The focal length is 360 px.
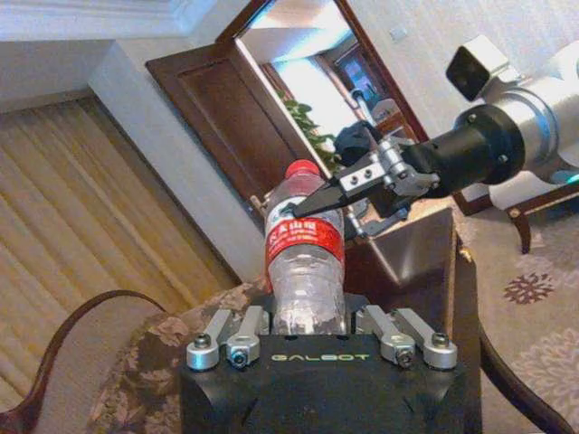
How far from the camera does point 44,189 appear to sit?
2302 millimetres

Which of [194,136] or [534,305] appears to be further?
[194,136]

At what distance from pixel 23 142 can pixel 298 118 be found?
97.97 inches

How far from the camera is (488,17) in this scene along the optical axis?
6.461ft

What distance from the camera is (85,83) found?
7.981 feet

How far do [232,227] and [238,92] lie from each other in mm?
976

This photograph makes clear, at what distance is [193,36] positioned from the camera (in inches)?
108.36

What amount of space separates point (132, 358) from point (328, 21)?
490.5cm

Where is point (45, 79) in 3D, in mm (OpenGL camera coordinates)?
(-1470, 856, -2110)

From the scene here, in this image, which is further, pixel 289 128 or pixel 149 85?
pixel 289 128

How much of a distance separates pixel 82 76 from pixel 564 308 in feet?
9.632

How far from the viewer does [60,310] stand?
2.077 metres

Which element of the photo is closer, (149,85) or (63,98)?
(149,85)

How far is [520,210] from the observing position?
1.823 metres

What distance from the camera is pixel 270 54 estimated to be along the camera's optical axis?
4.829 m

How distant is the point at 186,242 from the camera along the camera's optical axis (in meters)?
2.956

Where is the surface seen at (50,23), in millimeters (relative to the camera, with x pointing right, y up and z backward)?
(-1258, 1034, -1841)
